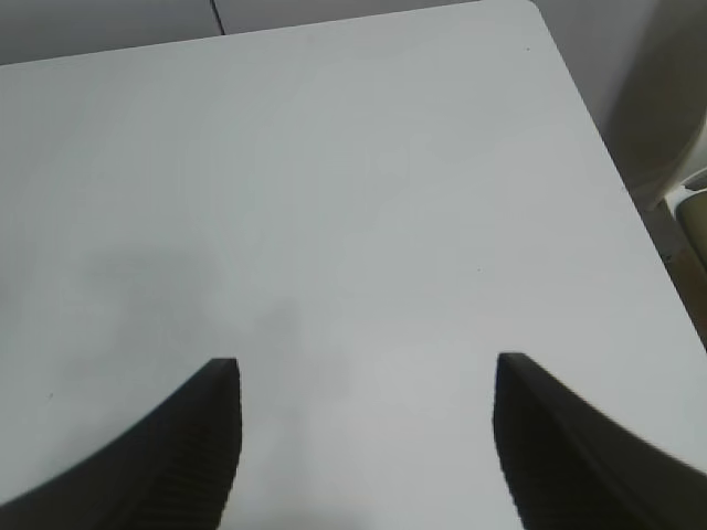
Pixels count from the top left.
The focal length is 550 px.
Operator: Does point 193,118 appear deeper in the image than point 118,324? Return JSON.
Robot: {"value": true}
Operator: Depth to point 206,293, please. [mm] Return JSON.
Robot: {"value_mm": 438}
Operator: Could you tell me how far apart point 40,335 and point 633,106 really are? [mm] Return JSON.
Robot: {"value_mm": 926}
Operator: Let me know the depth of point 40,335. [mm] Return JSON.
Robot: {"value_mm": 422}
